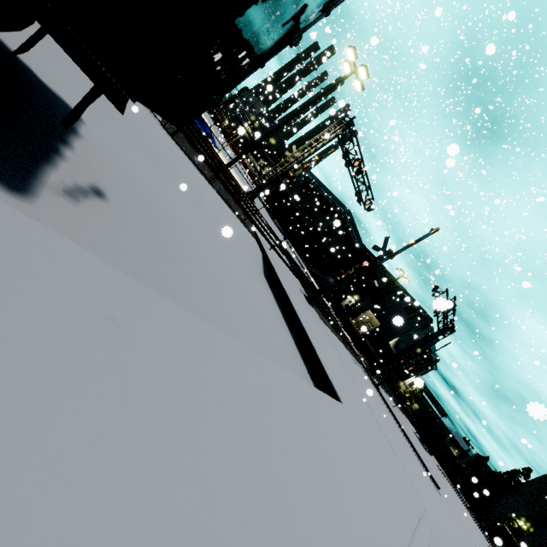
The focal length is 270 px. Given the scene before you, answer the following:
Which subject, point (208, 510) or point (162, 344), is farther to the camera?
point (162, 344)

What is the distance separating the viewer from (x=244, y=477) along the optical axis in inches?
78.1

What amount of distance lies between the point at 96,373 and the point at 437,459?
88.5 meters

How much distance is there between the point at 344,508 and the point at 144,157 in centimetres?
686

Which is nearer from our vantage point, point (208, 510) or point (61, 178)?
point (208, 510)

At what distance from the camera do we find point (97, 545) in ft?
3.38

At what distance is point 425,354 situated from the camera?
7256 centimetres

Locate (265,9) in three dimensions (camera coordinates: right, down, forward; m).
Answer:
(-0.07, -2.19, 2.28)

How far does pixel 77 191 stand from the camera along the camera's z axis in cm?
304

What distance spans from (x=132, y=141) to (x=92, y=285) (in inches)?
209

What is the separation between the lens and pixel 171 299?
11.3 feet

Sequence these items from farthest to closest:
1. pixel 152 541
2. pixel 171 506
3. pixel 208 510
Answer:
pixel 208 510 > pixel 171 506 > pixel 152 541

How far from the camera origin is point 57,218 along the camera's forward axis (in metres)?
2.54

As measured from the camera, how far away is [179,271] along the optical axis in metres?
4.11

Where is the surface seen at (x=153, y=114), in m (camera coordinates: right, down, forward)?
(-3.22, -4.28, 7.34)

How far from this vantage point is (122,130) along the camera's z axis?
5652mm

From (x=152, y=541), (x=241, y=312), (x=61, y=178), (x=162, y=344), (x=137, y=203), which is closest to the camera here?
(x=152, y=541)

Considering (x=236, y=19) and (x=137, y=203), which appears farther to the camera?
(x=137, y=203)

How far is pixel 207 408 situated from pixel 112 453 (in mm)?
827

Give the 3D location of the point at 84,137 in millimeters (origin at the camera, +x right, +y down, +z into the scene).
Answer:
(-2716, -1956, 3924)

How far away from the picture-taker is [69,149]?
341 cm

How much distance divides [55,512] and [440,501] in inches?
958

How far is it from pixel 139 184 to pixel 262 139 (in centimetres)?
1453
